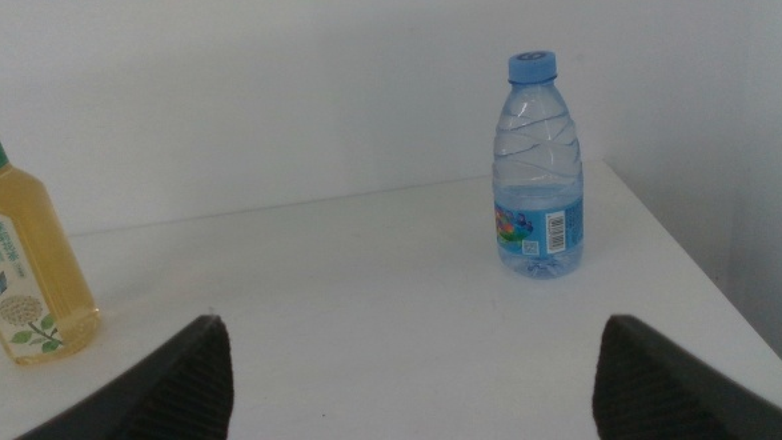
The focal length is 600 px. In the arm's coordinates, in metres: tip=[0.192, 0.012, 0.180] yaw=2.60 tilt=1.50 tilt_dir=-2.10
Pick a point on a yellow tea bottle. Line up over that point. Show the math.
Yellow tea bottle: pixel (12, 266)
Spot straight below the gripper: below the picture
Offset right in the picture ≈ -0.283 m
Offset up in the picture ≈ 0.271 m
Picture right, in the arm's axes = (cos(yaw), sin(yaw)) = (cos(2.60), sin(2.60)) = (-0.857, 0.516)
Picture up, in the arm's axes = (-sin(yaw), cos(yaw)) = (-0.516, -0.857)
Move = offset right · picture right + offset up · picture up = -0.283 · (-0.857, 0.516) + 0.271 · (-0.516, -0.857) = (0.103, -0.378) m
Target = tip + move = (0.192, 0.012) + (0.103, -0.378) = (0.295, -0.366) m
Distance to move = √(0.103² + (-0.378)²) = 0.392 m
Lined up to begin with (within 0.02 m)? 0.392 ≥ 0.02, so no
